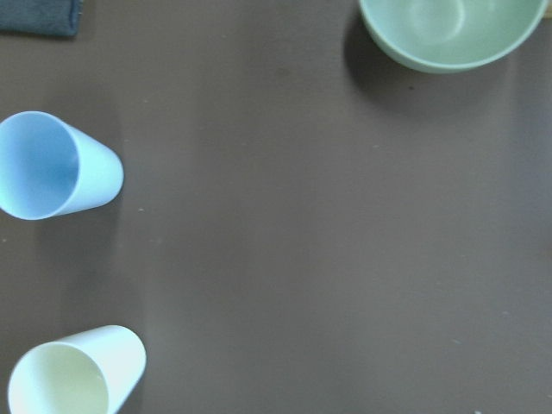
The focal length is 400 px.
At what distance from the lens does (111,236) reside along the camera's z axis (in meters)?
0.360

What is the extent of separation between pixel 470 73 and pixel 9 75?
416 mm

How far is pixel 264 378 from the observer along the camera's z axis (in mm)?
344

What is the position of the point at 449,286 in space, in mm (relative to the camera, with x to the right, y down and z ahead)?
(143, 67, 331)

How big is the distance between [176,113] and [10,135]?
0.419ft

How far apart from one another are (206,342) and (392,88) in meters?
0.272

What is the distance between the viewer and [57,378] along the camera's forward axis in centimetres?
31.7

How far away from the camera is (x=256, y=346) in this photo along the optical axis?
1.132 ft

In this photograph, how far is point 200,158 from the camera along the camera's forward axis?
35.4cm

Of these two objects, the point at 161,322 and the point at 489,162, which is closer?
the point at 489,162

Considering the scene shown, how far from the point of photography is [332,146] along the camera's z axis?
0.343 meters

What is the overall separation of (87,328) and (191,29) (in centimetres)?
28.5

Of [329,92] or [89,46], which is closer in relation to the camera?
[329,92]

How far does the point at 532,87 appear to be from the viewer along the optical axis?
0.328m

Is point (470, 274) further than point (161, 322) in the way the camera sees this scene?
No

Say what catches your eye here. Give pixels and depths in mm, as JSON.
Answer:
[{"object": "bowl", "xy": [448, 35], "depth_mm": 331}]

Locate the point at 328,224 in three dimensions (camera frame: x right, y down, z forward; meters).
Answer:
(0.044, 0.016, 0.342)

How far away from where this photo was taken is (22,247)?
0.368 m
